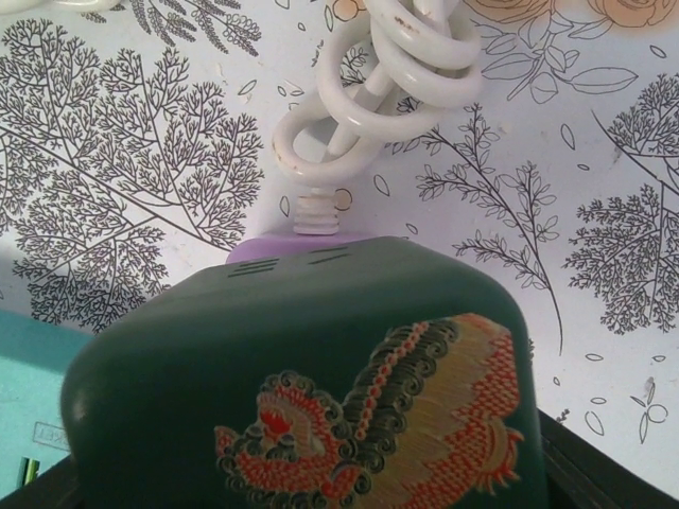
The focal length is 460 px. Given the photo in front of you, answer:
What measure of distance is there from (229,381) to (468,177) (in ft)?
0.40

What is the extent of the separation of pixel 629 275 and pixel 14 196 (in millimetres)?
216

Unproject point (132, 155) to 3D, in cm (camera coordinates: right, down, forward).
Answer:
(-7.3, -3.5, 15.7)

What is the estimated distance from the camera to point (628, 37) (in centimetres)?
14.7

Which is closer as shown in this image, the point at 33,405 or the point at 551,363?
the point at 33,405

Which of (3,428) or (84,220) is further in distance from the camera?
(84,220)

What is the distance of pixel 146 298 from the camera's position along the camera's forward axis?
16.1 centimetres

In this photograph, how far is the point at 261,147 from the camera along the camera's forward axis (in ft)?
0.51

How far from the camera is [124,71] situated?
0.15m

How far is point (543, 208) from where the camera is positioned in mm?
153

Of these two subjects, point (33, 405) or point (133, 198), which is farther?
point (133, 198)

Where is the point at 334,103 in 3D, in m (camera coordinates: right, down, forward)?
(-0.001, -0.042, 0.125)

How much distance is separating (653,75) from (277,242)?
0.436ft

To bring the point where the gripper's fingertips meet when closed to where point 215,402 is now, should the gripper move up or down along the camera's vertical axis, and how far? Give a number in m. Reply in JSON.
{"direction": "up", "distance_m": 0.017}

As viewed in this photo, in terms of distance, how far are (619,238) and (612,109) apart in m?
0.04

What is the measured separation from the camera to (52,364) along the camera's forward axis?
136mm

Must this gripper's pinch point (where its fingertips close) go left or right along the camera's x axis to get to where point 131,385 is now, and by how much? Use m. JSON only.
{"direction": "left", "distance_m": 0.024}

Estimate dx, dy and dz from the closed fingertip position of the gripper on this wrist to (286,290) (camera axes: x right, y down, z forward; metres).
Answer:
(-0.006, -0.030, -0.035)

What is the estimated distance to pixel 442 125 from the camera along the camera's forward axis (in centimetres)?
15.2

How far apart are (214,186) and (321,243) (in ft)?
0.14

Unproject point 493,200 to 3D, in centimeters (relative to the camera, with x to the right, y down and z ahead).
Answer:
(5.1, -1.8, 15.4)

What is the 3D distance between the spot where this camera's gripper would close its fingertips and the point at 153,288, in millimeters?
96

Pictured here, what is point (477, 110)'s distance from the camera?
0.15 meters

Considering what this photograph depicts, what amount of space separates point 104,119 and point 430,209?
0.383 ft

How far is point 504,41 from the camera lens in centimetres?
14.9
